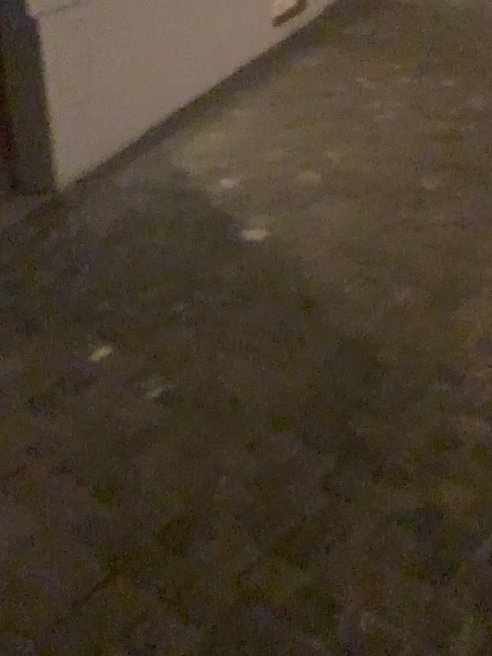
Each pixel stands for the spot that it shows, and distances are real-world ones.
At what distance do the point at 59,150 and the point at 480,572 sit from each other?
226 centimetres

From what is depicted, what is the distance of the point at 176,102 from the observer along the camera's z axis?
413 centimetres

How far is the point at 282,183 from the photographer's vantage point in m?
3.43

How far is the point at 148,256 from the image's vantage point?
2832mm

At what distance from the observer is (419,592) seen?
1.67m

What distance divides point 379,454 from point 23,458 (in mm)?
809

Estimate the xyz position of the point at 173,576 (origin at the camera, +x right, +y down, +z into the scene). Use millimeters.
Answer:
(-139, 476, 1684)

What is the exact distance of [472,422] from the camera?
7.00 feet

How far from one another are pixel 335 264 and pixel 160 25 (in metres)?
1.63

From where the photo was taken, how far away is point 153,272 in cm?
274

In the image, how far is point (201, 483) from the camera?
1.92 metres

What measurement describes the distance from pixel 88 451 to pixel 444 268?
1.42 m

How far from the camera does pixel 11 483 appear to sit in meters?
1.89

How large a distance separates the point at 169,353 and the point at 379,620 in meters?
1.00

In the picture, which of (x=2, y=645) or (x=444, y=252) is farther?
(x=444, y=252)

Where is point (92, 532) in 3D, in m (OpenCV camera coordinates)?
(-0.31, 0.41, 1.77)

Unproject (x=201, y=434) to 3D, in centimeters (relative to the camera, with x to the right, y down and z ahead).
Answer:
(-11, 25, 207)

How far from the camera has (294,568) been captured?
171cm

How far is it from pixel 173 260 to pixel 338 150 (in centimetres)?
131
